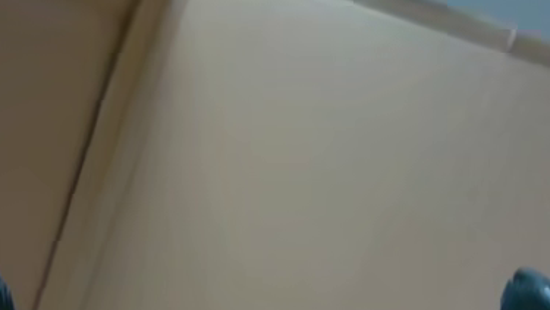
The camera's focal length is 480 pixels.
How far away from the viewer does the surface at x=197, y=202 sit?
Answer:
About 29.7 inches.
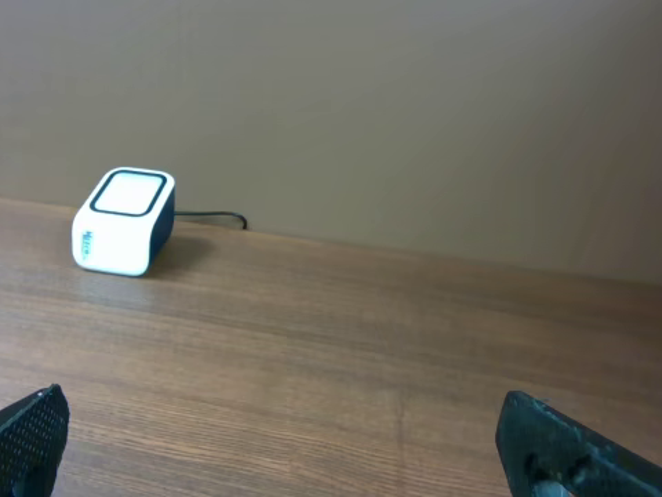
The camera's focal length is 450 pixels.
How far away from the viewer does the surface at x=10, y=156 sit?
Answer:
About 23.5 inches.
